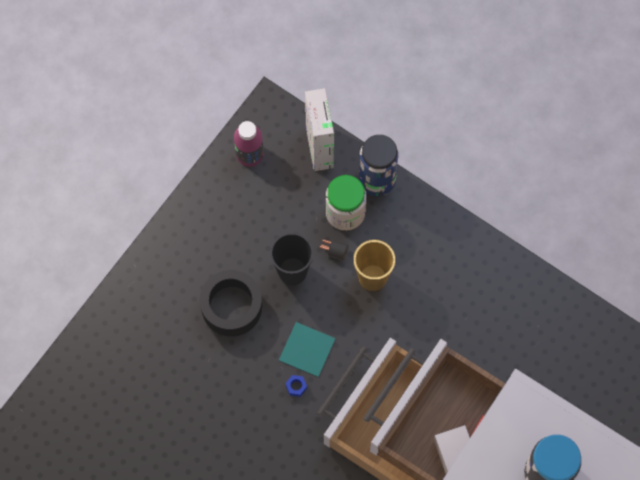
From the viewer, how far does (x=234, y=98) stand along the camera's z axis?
4014 millimetres

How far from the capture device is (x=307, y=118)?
3.13 meters

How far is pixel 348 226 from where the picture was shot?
123.20 inches

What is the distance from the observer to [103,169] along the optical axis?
395.8 cm

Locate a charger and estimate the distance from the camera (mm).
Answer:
(336,249), 3106 mm

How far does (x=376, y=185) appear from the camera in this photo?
122.73 inches

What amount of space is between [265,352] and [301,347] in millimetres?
64

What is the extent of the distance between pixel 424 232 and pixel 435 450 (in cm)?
47.5

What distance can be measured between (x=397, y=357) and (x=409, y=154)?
1.01m

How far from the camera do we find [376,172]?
3.06 meters

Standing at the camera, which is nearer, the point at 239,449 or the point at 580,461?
the point at 580,461

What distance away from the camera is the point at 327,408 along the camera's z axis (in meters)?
3.00

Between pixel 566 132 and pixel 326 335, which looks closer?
pixel 326 335

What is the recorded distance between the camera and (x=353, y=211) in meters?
3.07

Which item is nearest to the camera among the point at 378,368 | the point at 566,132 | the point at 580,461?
the point at 580,461

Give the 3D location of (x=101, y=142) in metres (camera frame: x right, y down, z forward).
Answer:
(-0.494, -0.220, 3.979)

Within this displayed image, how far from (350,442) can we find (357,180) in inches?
17.90

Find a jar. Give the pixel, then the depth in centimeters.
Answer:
(553, 459), 262.6 centimeters

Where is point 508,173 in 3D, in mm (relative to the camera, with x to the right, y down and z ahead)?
(423, -149, 3952)
